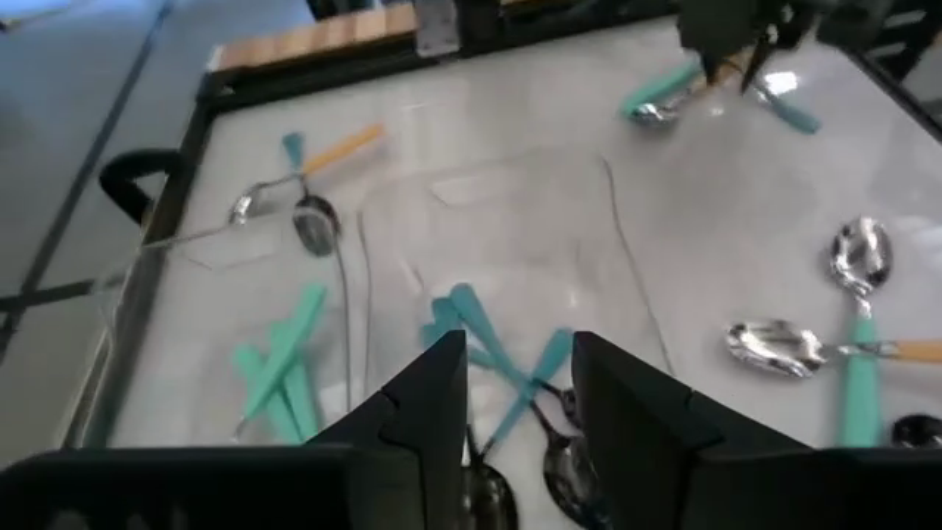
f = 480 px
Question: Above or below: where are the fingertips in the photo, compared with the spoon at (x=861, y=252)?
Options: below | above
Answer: below

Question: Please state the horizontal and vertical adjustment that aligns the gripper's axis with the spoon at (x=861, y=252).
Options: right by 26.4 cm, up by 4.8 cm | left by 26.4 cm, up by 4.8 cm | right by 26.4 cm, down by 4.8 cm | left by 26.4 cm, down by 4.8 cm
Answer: right by 26.4 cm, down by 4.8 cm

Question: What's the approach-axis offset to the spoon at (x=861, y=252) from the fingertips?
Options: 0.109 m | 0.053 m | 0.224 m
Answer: 0.224 m

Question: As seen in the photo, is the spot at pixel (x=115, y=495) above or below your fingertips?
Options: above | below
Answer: below

